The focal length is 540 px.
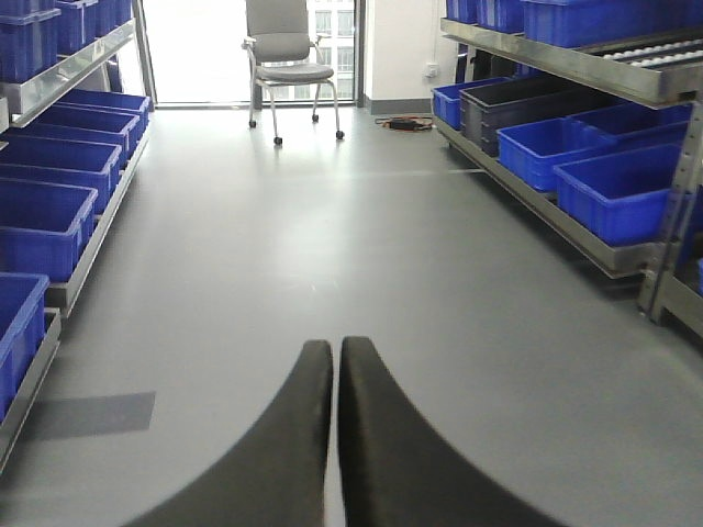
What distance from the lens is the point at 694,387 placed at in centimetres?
145.4

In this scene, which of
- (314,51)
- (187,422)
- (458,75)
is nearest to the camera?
(187,422)

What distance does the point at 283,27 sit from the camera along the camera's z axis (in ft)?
12.050

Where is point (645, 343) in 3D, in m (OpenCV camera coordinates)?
(0.910, 0.309, 1.623)

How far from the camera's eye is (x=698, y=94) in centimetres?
149.7

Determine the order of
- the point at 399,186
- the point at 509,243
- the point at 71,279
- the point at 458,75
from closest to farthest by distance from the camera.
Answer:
the point at 71,279
the point at 509,243
the point at 399,186
the point at 458,75

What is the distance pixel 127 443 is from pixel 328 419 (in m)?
1.411

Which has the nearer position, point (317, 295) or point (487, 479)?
point (487, 479)

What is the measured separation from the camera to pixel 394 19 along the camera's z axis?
3.895m

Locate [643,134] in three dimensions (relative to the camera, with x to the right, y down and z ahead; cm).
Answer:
(115.3, -39.7, 207.2)

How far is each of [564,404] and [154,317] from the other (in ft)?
4.139

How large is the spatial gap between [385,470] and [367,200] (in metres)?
2.596

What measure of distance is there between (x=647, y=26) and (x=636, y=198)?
2.222 ft

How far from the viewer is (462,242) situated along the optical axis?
87.81 inches

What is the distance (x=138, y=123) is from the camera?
2.681 metres

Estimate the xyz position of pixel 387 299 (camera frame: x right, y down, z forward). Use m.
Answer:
(0.167, 0.207, 1.870)

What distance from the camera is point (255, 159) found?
3.227m

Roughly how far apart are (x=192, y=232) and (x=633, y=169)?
1770 mm

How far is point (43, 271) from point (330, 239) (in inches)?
43.01

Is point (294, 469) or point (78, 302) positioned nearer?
point (294, 469)

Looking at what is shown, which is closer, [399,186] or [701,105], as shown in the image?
[701,105]

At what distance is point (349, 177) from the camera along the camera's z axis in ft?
9.661

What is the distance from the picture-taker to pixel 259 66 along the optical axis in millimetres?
3597
